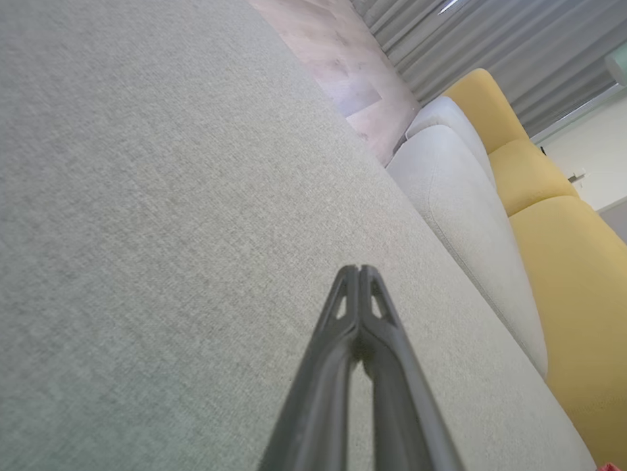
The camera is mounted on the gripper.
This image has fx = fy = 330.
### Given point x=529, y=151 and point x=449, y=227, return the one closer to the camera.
Point x=449, y=227

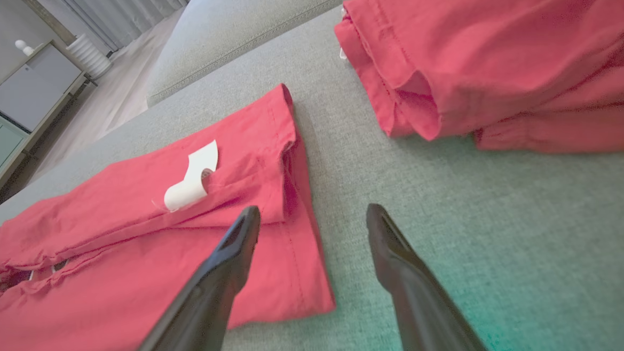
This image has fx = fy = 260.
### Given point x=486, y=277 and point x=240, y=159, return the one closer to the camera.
Point x=486, y=277

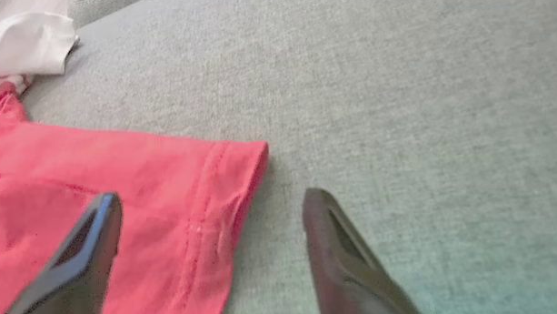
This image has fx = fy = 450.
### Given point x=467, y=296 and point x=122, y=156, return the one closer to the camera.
Point x=467, y=296

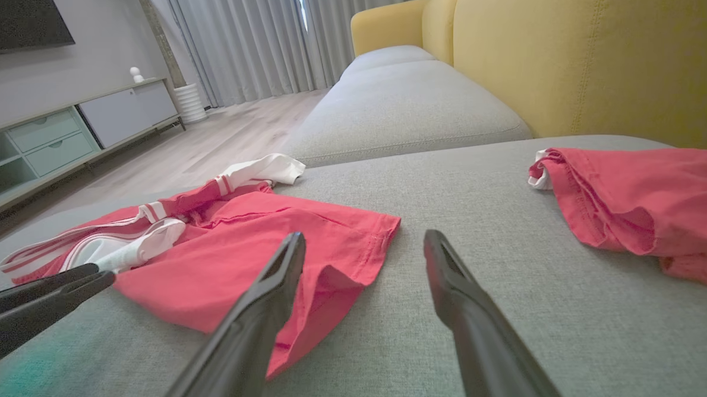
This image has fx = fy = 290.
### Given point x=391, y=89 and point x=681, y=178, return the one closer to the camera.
Point x=681, y=178

